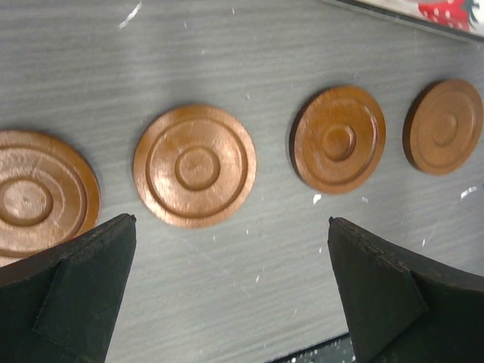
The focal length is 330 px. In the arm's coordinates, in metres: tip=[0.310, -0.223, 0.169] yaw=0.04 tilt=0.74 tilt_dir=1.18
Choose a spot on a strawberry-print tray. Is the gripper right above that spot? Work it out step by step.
Strawberry-print tray: at (466, 19)
Going straight down, the gripper lands at: (174, 171)
Gap right in the image ≈ 0.318 m
Gap up in the image ≈ 0.148 m
Image right, in the arm's axes = (cos(yaw), sin(yaw)) = (cos(0.04), sin(0.04)) = (0.999, 0.040)
Image up, in the arm's axes = (-sin(yaw), cos(yaw)) = (-0.040, 0.999)
Move = gap right * image right + gap up * image up = 0.318 * (0.999, 0.040) + 0.148 * (-0.040, 0.999) = (0.312, 0.161) m
Goal = tip + move = (0.310, -0.223) + (0.312, 0.161) = (0.622, -0.062) m
Distance to move = sqrt(0.312^2 + 0.161^2) = 0.351 m
Lined up (within 0.02 m)? 0.351 >= 0.02, so no
